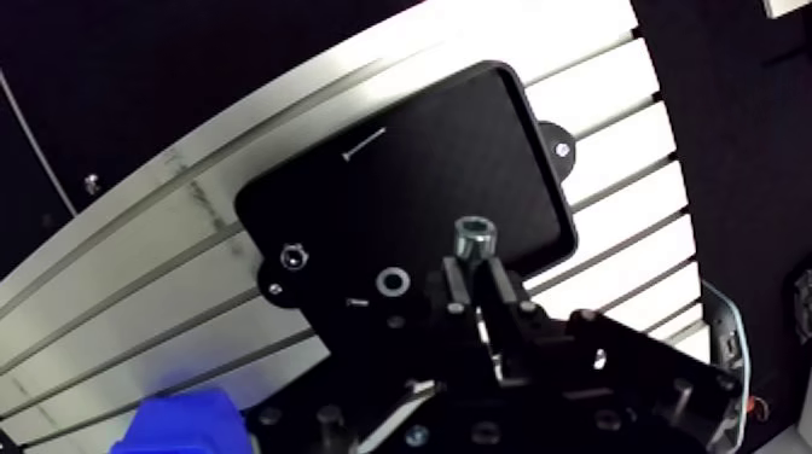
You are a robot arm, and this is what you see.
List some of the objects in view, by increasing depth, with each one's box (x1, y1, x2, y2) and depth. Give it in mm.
black plastic tray: [236, 62, 576, 303]; 302 mm
small silver screw: [280, 244, 309, 272]; 314 mm
metal washer: [376, 267, 411, 298]; 329 mm

